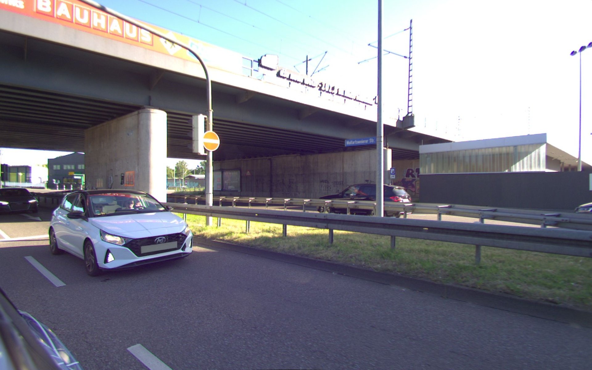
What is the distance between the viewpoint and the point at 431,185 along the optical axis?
25.0 m

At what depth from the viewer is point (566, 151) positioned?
85.7ft

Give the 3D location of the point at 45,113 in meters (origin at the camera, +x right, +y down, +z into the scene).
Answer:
(-12.81, -3.54, 16.00)

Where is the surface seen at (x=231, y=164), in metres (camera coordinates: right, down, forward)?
(-7.90, -2.49, 40.64)

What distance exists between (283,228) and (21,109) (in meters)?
15.8

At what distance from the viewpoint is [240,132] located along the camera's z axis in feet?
70.4

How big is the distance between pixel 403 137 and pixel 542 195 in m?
12.3

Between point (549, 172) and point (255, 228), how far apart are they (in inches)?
840

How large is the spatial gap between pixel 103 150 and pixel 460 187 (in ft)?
79.6

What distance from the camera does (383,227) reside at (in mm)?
5174

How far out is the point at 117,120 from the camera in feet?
51.5

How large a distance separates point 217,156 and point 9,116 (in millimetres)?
22098

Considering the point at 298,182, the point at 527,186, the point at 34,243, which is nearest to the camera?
the point at 34,243

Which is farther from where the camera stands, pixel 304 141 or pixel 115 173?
pixel 304 141

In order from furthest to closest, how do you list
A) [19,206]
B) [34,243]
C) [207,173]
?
[207,173], [19,206], [34,243]

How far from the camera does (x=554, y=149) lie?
2469 centimetres

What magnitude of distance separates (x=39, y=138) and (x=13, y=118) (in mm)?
6066

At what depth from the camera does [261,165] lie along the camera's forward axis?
37.1 m

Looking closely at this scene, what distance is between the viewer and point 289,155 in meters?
34.4

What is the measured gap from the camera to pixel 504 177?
857 inches

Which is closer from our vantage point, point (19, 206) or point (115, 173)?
point (115, 173)

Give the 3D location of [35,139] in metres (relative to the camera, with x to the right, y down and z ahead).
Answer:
(-19.97, -3.39, 23.97)

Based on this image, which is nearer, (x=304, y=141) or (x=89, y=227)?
(x=89, y=227)
